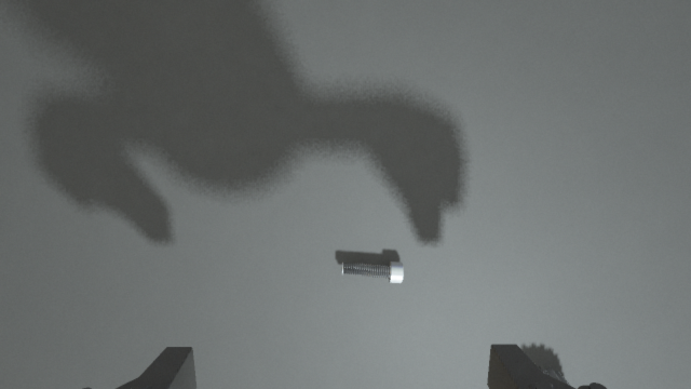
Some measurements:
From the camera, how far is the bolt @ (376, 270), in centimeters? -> Roughly 17.1 centimeters.
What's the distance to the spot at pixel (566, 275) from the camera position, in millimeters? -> Roughly 178 millimeters.
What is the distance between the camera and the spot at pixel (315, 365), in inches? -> I'd estimate 7.5 inches.
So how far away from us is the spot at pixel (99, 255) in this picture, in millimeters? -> It's about 175 millimeters away.
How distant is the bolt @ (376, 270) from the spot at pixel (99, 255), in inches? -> ~4.9 inches
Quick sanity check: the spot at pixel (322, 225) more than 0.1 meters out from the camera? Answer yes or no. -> Yes.
